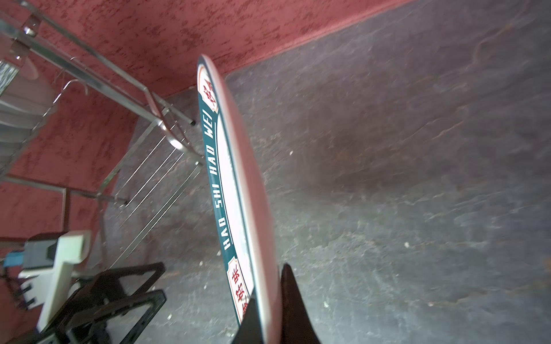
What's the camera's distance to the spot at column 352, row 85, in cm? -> roughly 38.5 cm
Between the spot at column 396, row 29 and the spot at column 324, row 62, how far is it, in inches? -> roughly 5.6 in
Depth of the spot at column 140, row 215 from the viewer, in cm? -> roughly 54.9 cm
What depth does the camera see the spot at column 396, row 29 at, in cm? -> roughly 38.1 cm
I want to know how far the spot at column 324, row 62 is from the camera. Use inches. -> roughly 17.1 in
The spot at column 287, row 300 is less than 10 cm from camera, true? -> yes
